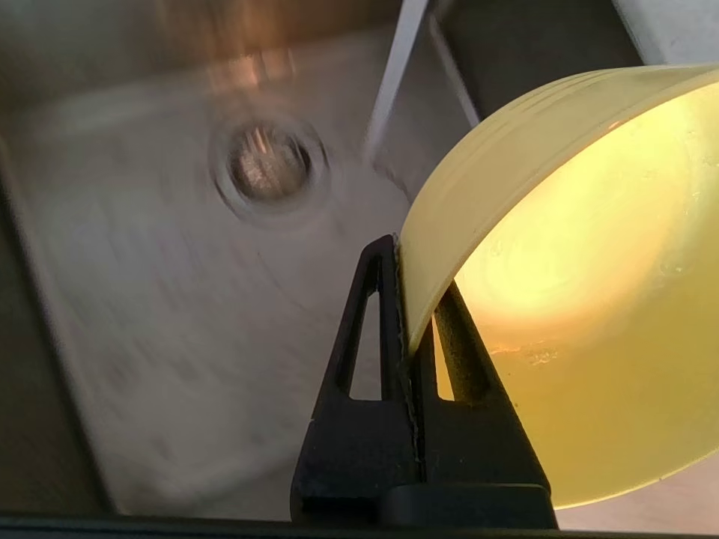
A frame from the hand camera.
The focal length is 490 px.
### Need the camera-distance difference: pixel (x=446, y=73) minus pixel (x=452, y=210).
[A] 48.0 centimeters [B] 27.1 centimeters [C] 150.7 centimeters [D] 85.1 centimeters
A

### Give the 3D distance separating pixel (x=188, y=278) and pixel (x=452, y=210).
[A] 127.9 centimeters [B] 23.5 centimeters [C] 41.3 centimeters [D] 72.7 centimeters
C

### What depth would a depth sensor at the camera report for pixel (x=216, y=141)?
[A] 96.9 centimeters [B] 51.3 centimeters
B

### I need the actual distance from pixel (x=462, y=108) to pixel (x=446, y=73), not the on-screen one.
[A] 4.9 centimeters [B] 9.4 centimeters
A

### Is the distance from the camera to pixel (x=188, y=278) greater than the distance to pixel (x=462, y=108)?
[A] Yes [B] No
B

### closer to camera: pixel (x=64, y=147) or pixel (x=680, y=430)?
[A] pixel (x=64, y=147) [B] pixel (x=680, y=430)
B

